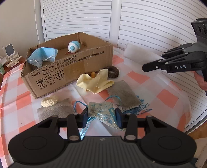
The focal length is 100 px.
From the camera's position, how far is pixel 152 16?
29.7cm

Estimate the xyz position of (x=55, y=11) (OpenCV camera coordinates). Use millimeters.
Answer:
(-389, -621, 531)

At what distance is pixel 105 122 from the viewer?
0.434ft

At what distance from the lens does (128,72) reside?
0.977ft

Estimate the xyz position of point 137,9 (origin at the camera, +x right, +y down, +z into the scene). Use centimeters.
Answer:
(15.8, -34.9, 30.7)

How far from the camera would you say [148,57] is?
19.0 cm

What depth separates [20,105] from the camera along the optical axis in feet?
0.624

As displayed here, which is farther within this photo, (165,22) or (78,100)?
(165,22)

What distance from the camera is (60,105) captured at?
7.27 inches

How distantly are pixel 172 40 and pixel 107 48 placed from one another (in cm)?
32.7

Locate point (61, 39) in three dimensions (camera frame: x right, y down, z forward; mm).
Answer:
(-188, -215, 370)

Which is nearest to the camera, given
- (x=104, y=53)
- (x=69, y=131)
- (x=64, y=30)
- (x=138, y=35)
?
(x=69, y=131)

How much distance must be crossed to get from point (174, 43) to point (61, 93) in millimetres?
491

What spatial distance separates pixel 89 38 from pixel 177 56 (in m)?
0.327

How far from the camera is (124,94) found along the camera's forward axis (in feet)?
0.715

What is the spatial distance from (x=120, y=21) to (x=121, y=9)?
7.0 cm

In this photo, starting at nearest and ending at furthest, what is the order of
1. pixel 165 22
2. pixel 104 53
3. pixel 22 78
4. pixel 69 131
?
pixel 69 131
pixel 22 78
pixel 104 53
pixel 165 22

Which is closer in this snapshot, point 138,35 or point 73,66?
point 73,66

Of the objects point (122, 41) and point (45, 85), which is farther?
point (122, 41)

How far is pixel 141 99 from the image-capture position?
0.221m

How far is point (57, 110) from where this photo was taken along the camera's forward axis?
174mm

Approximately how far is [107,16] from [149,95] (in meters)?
0.466

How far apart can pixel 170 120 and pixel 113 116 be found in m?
0.150
